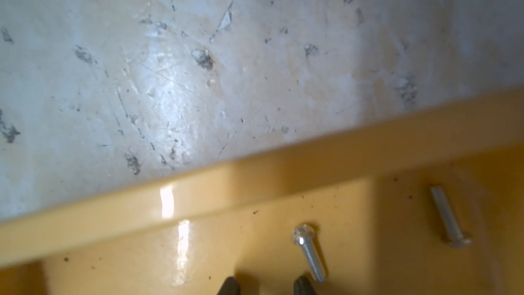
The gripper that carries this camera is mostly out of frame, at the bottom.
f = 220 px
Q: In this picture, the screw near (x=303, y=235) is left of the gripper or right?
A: Right.
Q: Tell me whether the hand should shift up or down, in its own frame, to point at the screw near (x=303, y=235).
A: Up.
